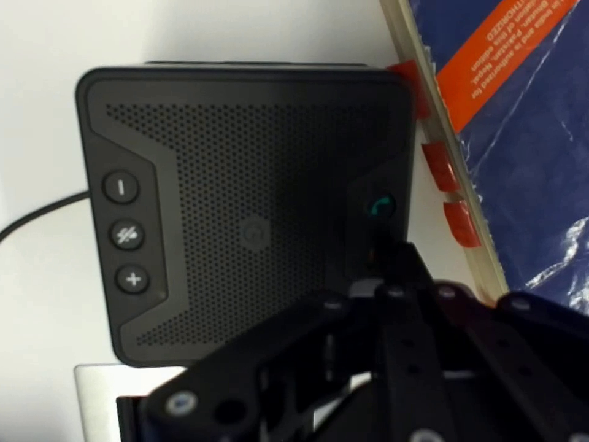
Question: In this picture, how far from the camera is the green phone button located at [381, 206]? A rough figure will do.
Answer: 170 mm

Question: Estimate the distance from the camera to point [43, 310]. A rough figure will do.
Answer: 255 mm

Question: farther from camera: point [106, 247] than point [80, 179]? (Y/N)
Answer: N

Question: What depth does the camera see point [112, 385] at? A rough figure will do.
Answer: 272 mm

